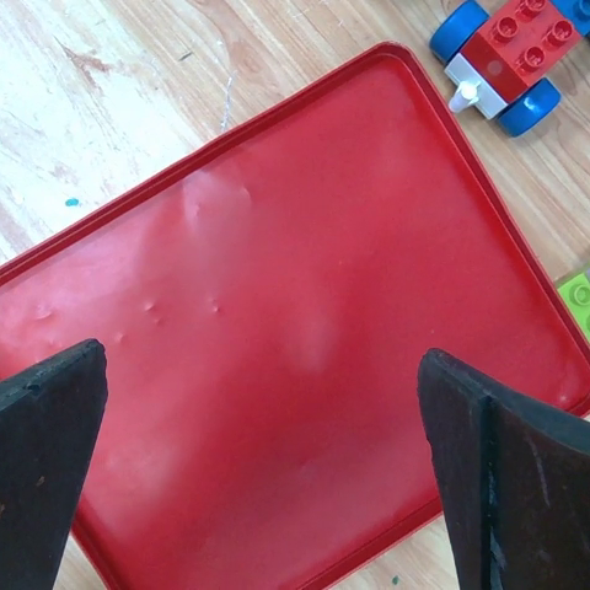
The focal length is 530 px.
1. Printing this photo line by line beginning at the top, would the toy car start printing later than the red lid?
no
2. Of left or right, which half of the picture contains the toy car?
right
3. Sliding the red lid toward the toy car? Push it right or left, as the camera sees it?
right
